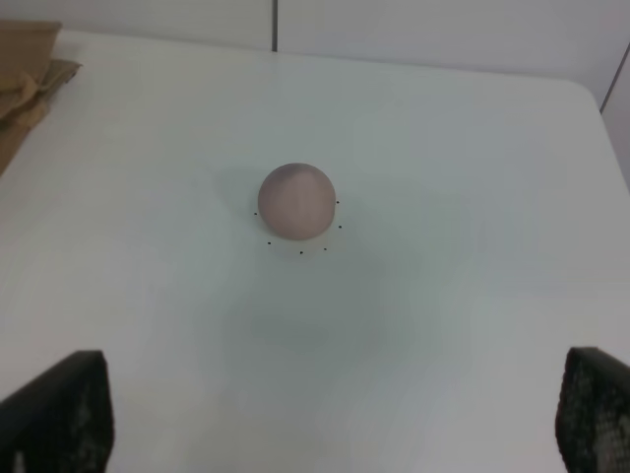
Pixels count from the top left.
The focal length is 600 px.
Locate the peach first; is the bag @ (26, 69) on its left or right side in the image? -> left
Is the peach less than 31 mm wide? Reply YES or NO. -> NO
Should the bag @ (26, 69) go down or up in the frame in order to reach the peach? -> down
